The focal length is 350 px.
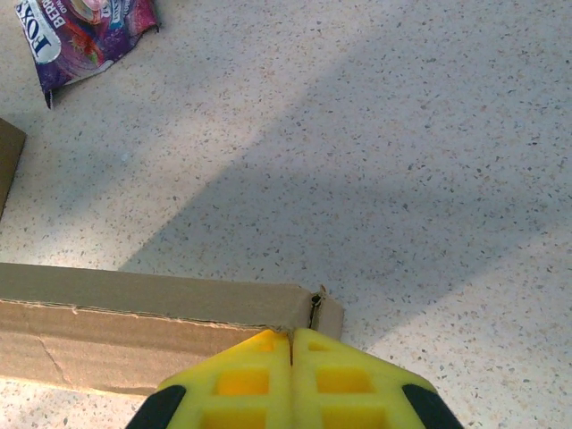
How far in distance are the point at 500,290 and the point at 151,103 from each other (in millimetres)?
334

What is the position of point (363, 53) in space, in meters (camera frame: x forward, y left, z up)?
(0.302, -0.066, 0.143)

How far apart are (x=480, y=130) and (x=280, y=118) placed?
0.158 meters

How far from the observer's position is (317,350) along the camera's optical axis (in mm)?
79

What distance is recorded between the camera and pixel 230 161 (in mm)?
301

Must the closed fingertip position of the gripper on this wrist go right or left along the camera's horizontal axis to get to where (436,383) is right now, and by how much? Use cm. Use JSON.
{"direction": "right", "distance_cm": 9.4}

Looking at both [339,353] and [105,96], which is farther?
[105,96]

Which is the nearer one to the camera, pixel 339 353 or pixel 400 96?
pixel 339 353

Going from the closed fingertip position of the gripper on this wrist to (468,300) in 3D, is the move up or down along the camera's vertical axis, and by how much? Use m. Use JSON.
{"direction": "down", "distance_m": 0.020}

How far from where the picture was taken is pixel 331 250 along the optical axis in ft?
0.855

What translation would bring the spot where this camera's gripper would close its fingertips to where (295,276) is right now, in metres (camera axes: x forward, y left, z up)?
(0.168, -0.005, -0.009)

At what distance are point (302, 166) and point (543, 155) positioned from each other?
175mm

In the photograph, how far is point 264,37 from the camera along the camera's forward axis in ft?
1.084

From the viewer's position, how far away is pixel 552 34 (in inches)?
10.63

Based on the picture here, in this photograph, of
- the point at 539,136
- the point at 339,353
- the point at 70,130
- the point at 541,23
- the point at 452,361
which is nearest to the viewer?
the point at 339,353

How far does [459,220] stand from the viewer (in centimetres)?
24.7

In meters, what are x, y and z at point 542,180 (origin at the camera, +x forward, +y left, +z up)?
(0.242, -0.178, 0.027)

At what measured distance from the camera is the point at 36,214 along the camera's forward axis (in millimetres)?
331

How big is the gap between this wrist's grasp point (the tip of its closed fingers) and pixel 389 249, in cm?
17.5

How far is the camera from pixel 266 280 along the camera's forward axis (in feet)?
0.869

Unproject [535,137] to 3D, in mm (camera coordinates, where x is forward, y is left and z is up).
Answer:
(251, -180, 59)

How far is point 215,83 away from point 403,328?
26.5cm

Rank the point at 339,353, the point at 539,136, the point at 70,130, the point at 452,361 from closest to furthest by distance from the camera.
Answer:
the point at 339,353, the point at 452,361, the point at 539,136, the point at 70,130

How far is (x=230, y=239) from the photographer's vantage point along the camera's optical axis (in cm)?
28.1

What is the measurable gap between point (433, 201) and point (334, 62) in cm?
15.0

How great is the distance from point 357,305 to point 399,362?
0.045 m
